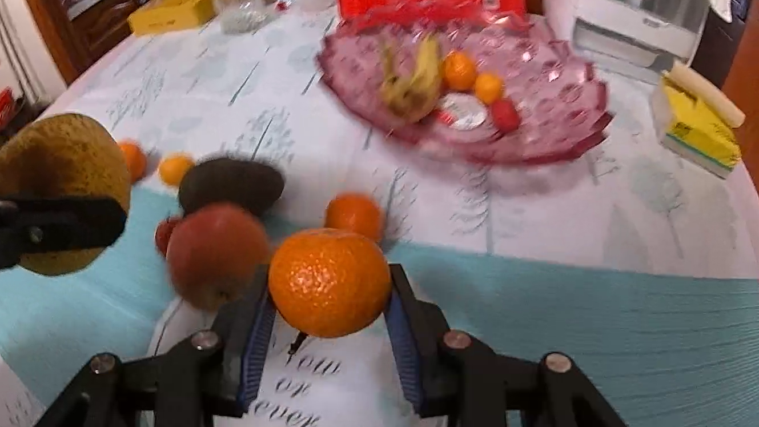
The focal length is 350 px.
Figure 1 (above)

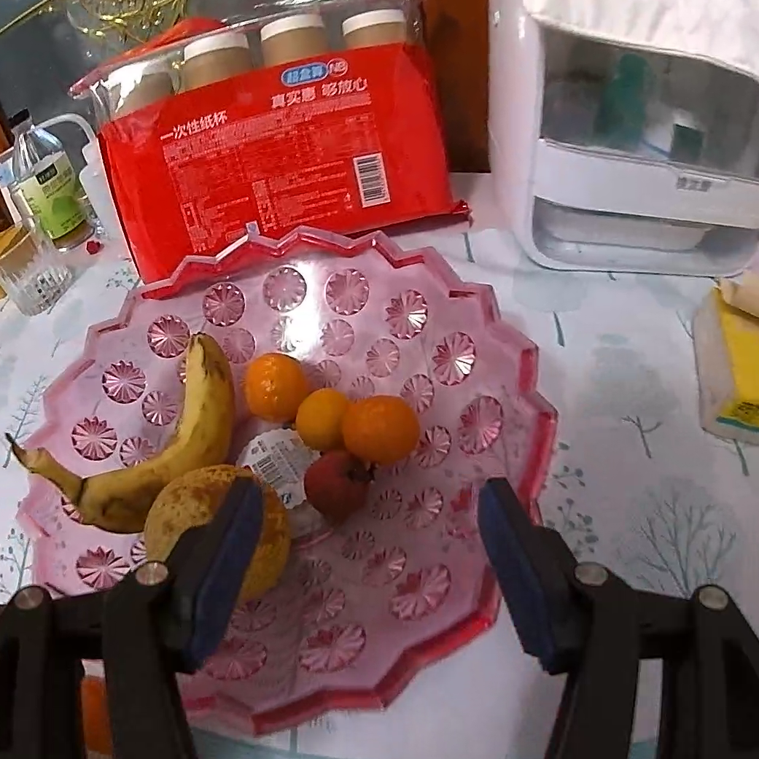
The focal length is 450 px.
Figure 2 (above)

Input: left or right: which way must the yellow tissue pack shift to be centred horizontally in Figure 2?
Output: left
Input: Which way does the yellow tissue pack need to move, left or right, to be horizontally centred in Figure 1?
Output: right
